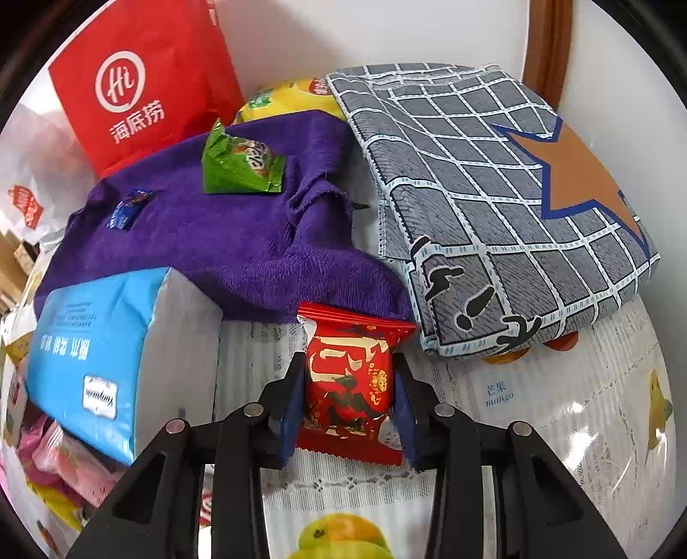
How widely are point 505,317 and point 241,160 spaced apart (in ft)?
0.660

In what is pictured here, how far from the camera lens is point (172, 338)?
9.2 centimetres

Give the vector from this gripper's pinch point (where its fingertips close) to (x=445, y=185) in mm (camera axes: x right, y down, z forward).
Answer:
(56, -100, 11)

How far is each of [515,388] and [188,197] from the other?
298 millimetres

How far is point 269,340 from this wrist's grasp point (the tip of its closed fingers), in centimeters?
4.6

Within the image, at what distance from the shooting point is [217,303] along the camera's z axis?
0.131m

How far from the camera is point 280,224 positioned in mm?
165

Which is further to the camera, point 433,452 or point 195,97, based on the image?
point 195,97

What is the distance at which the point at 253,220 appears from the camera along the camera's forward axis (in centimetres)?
17.8

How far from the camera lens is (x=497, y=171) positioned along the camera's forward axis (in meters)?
0.168

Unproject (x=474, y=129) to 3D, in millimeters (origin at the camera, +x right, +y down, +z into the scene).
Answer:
(121, -157, 199)

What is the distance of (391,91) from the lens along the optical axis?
0.225 m

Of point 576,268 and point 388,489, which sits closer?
point 388,489

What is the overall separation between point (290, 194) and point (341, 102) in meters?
0.091

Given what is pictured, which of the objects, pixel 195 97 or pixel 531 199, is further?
pixel 195 97

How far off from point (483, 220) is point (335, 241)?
0.270ft

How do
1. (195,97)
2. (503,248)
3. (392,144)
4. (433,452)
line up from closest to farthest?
(433,452)
(503,248)
(392,144)
(195,97)

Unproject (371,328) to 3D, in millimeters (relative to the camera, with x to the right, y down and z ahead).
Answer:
(9, 15, 109)

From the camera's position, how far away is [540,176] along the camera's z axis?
0.552 ft

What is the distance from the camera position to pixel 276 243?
15.8 cm

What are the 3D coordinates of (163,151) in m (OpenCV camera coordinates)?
(-0.225, -0.171, 0.228)

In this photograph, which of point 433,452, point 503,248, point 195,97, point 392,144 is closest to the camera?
point 433,452

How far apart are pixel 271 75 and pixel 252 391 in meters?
0.394

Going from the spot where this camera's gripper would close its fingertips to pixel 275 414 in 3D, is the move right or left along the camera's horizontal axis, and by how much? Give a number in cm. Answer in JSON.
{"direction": "left", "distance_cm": 2.3}

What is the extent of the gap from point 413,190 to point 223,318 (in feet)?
0.416

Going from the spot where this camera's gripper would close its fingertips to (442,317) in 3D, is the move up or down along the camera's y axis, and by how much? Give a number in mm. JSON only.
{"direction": "up", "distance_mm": 27}

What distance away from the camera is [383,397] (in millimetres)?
93
